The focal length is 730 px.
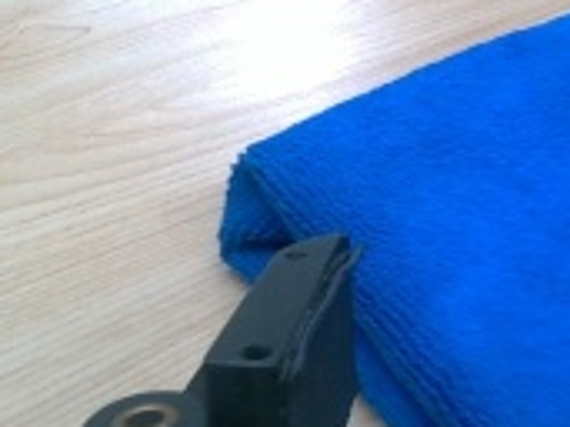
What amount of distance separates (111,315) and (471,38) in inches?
6.30

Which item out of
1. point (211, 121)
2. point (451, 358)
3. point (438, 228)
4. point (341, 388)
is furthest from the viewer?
point (211, 121)

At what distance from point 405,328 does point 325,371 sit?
2.68 inches

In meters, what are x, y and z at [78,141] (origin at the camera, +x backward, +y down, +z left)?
(-0.229, -0.020, 0.058)

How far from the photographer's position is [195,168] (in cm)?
22.0

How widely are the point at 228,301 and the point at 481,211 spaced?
0.067m

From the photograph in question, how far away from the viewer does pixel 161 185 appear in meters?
0.216

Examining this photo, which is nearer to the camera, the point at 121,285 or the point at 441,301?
the point at 441,301

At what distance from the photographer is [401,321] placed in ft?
0.494

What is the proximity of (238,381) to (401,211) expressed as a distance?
10.1cm

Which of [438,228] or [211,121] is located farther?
[211,121]

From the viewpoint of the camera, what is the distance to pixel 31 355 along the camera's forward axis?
18.1 cm

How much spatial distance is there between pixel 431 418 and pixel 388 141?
71mm

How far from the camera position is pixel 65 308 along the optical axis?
0.189 meters

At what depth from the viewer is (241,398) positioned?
73 millimetres

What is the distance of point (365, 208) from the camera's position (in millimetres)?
167

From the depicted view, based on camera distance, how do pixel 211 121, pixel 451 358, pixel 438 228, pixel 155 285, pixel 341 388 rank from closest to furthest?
pixel 341 388, pixel 451 358, pixel 438 228, pixel 155 285, pixel 211 121

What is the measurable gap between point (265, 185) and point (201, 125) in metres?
0.066

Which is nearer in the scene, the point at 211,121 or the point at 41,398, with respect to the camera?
the point at 41,398

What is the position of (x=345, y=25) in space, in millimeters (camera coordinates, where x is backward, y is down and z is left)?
(-268, -68, -23)

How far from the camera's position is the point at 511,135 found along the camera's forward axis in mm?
190

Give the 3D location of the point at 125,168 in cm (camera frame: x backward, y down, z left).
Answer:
(-22.1, -1.2, 4.4)

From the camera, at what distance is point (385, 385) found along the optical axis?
0.156 metres
